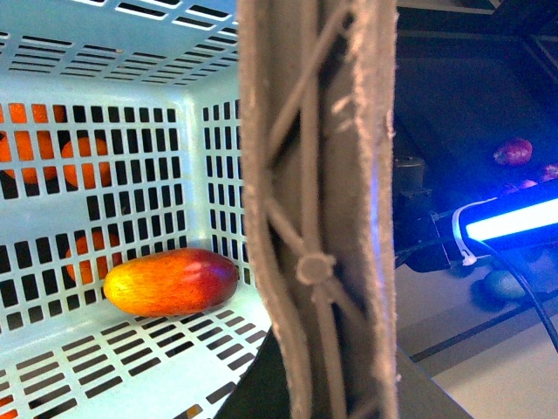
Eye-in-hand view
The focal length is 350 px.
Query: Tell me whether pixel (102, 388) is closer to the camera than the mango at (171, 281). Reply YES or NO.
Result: YES
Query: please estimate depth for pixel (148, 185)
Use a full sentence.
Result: Pixel (148, 185) appears at a camera distance of 31.5 cm.
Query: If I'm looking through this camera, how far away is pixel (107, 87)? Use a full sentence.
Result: Looking through the camera, pixel (107, 87) is about 27.7 cm away.
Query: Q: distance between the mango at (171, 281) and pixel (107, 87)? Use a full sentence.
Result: A string stretched from the mango at (171, 281) to pixel (107, 87) would measure 16.6 cm.
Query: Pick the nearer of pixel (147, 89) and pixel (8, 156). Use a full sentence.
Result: Of pixel (147, 89) and pixel (8, 156), the lower depth value goes to pixel (8, 156).
